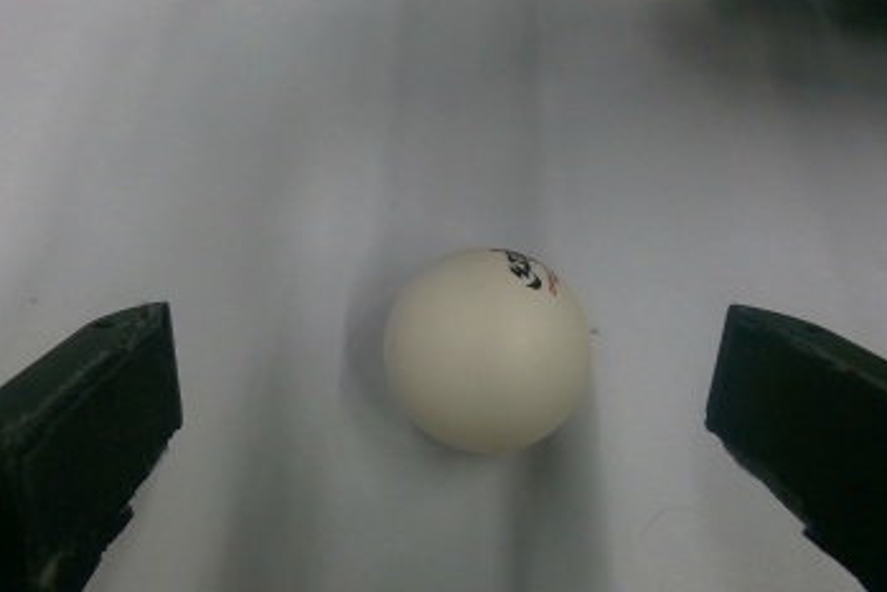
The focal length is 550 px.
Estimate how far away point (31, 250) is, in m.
0.139
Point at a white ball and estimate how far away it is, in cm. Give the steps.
Pixel: (486, 349)
Endpoints: (385, 351), (588, 351)
Apparent span = 588 − 385 = 203 px
Physical span ≈ 3.8 cm
Depth = focal length × physical span ÷ apparent span = 550 × 3.8 ÷ 203 = 10.3 cm
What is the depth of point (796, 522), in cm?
12.0
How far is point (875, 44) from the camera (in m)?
0.177
